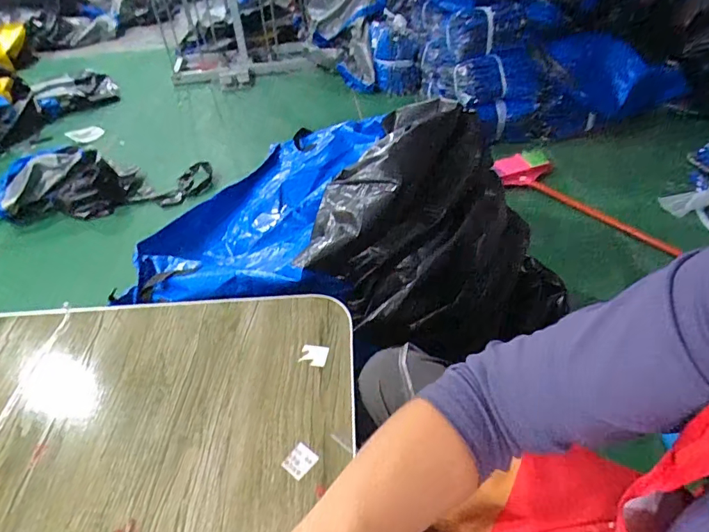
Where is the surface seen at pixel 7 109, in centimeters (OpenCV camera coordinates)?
(-150.5, -68.1, 201.3)

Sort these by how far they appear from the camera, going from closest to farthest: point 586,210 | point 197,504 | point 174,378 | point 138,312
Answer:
1. point 197,504
2. point 174,378
3. point 138,312
4. point 586,210

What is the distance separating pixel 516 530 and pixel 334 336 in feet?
0.942

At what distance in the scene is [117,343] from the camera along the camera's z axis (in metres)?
0.604

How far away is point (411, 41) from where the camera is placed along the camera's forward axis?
2.462 meters

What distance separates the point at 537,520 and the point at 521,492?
0.091 feet

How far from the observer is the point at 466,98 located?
6.755 feet

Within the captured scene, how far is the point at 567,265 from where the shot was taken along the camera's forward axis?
171.7cm

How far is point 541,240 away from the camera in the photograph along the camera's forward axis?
65.63 inches

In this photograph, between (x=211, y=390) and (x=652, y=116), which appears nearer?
(x=211, y=390)

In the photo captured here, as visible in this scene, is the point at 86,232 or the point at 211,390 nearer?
the point at 211,390

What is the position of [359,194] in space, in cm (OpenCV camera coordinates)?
(0.9, -12.0, 77.7)

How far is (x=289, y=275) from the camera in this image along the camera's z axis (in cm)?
73.0

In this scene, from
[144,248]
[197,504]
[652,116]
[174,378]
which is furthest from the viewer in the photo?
[652,116]

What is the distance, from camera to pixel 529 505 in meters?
0.459

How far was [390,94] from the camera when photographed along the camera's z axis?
105.00 inches

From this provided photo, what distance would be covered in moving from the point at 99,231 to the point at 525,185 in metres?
1.618

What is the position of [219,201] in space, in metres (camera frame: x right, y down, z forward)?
(-0.333, -0.160, 1.143)

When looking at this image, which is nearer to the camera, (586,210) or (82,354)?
(82,354)

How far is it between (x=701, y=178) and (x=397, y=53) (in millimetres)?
1566

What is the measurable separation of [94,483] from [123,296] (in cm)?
49.7

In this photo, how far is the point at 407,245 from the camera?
77.7cm

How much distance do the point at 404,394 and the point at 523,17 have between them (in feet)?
7.116
